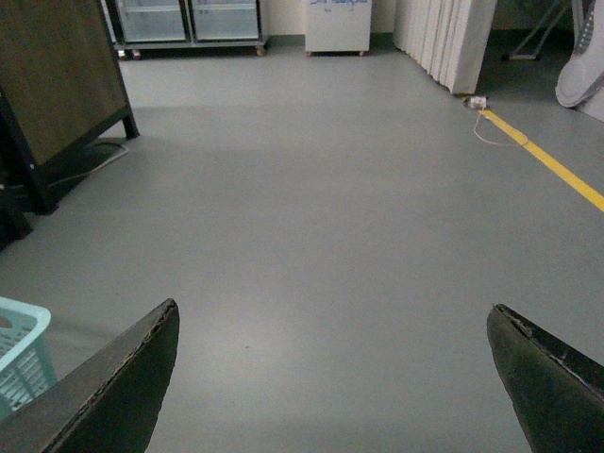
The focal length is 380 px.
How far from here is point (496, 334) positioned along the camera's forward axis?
96mm

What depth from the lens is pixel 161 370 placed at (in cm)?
8.8

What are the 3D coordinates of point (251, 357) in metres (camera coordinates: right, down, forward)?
(-0.099, 0.246, 0.730)

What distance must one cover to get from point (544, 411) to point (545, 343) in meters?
0.01

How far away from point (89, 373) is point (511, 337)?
0.09m

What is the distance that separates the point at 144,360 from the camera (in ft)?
0.26

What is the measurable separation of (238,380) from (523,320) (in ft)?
2.21

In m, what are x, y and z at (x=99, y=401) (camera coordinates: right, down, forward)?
(-0.036, 0.030, 0.066)

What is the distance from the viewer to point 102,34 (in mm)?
1409

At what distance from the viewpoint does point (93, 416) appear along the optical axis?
6.5 centimetres

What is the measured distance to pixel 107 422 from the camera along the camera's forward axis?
0.226 ft

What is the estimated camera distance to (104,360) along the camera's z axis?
7.4 centimetres

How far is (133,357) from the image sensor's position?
76 millimetres

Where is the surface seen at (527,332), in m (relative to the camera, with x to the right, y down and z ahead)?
(0.051, 0.023, 0.085)

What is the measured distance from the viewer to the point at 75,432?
2.39 inches
